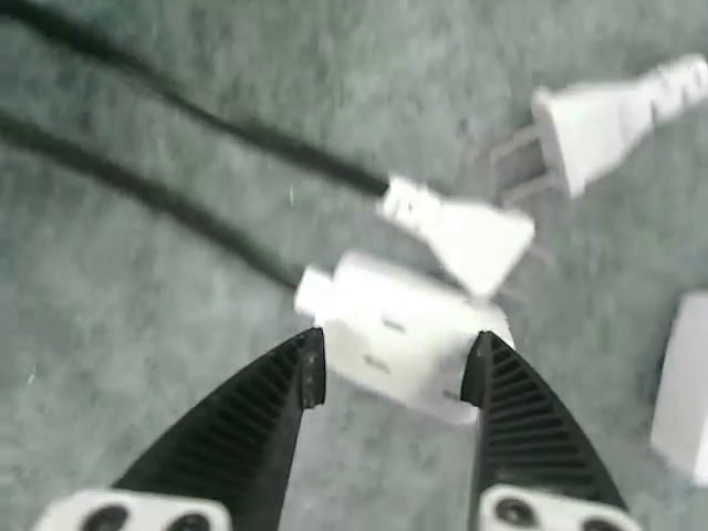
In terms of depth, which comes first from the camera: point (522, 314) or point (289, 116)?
Point (289, 116)
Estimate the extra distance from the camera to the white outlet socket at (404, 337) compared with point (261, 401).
0.026 m
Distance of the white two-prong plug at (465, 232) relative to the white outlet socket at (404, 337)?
0.032 m
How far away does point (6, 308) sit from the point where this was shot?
0.142 m
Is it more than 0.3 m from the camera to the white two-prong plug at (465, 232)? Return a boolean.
False
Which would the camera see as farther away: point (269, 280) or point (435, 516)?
Point (435, 516)
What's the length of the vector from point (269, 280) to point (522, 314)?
0.076 m
